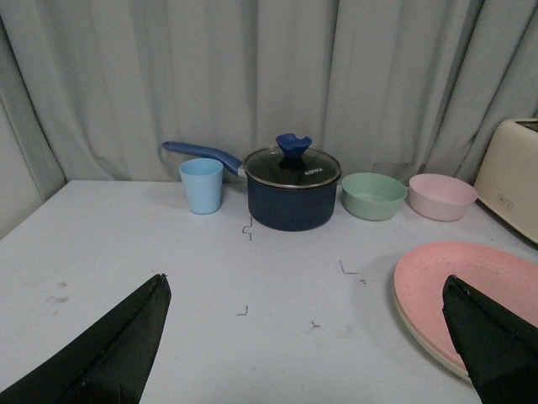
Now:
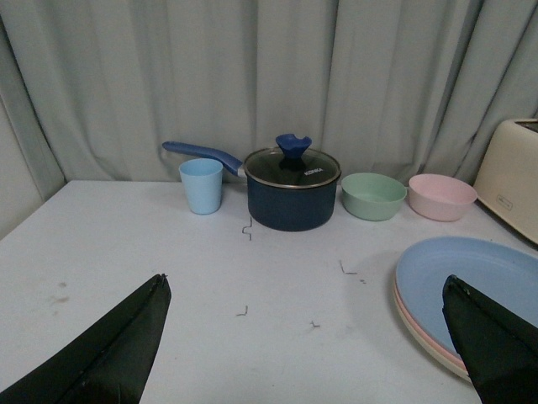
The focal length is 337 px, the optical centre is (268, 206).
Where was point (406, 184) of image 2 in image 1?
[406, 184]
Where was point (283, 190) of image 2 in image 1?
[284, 190]
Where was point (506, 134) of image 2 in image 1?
[506, 134]
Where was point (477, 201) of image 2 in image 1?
[477, 201]
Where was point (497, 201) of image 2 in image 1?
[497, 201]
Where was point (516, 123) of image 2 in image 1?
[517, 123]
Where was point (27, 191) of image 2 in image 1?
[27, 191]
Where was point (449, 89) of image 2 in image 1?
[449, 89]
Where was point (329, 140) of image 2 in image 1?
[330, 140]
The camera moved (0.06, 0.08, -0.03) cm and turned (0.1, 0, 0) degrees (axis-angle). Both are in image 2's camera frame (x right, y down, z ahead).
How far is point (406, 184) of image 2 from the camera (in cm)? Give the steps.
Match in image 1: (406, 184)
Lens distortion: small
Corrected for the turn = (406, 184) rotated by (-0.1, 0, 0) degrees = (406, 185)
Parallax in y = 185 − 184 = 1 px, too small to triangulate
Depth ≈ 70.1 cm
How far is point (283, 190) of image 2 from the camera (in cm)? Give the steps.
Match in image 1: (284, 190)
Lens distortion: small
Corrected for the turn = (284, 190) rotated by (-0.1, 0, 0) degrees = (284, 191)
Parallax in x = 284 − 283 = 1 px, too small to triangulate
Depth ≈ 52.6 cm
